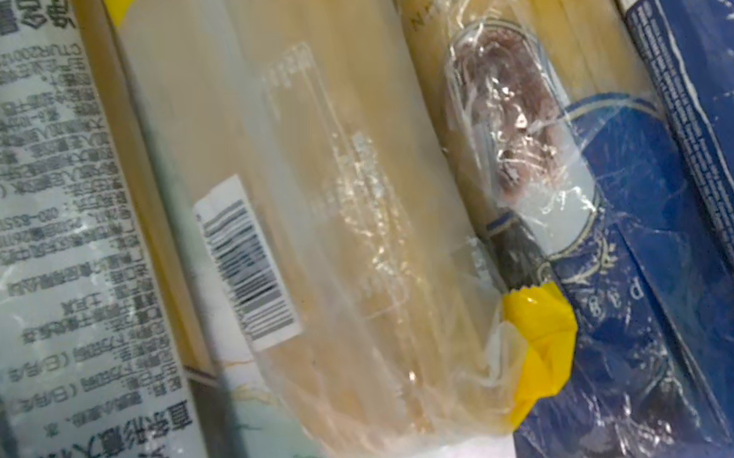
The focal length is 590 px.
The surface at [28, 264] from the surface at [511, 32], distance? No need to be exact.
5 inches.
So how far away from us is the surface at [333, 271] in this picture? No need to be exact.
5 inches.
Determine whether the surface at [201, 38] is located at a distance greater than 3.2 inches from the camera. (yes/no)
Yes.
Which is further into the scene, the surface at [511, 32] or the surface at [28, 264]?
The surface at [28, 264].
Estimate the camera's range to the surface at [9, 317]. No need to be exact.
7 inches.
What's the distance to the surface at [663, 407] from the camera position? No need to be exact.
5 inches.
